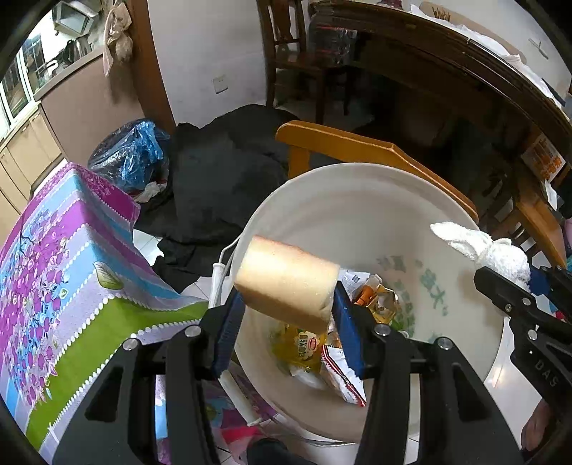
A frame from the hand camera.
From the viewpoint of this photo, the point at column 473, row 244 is 5.3 in away.
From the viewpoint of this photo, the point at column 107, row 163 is 24.6 in away.
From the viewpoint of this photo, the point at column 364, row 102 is 46.3 in away.
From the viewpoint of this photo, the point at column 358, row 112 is 49.4 in away.
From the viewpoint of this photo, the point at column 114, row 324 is 5.4 in away.
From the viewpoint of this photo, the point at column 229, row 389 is 4.7 in away.
